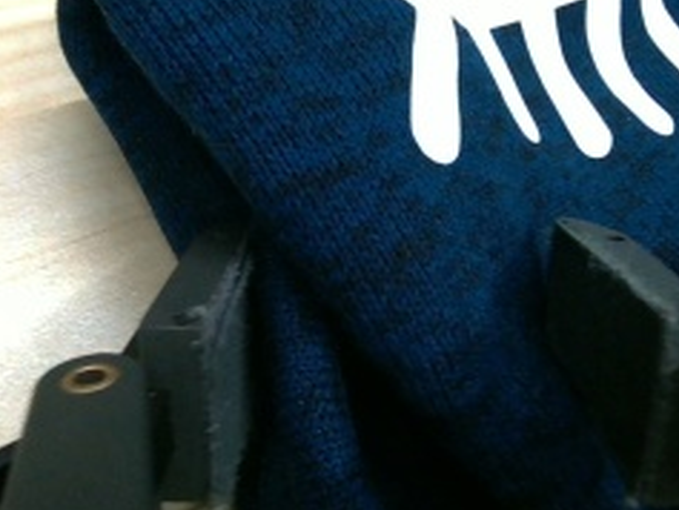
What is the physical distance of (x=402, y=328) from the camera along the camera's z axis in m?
0.078

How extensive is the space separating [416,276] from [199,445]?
0.106ft

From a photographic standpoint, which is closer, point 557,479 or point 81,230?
point 557,479

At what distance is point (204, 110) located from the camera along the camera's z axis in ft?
0.237

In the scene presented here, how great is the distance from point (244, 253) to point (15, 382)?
0.045 meters

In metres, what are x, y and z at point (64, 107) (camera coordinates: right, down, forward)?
(-0.053, -0.029, 0.121)

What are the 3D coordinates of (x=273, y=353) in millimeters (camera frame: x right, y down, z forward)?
(-9, 13, 82)

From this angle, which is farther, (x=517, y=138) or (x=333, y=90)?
(x=517, y=138)

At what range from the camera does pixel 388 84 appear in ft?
0.263

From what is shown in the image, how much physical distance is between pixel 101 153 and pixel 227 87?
57mm

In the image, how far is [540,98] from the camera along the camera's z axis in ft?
0.338

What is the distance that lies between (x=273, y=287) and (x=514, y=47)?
57mm

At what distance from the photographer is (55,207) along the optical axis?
0.112m

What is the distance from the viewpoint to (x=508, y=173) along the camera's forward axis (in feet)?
0.307

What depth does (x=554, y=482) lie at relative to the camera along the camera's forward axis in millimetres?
83

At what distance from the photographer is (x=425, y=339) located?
0.259 ft

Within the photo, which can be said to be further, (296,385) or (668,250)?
(668,250)

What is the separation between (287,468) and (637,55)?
4.13 inches

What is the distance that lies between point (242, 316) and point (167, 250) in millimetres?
42

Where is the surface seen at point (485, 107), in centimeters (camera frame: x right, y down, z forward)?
(2.2, -2.2, 9.2)

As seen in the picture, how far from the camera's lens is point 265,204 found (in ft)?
0.246
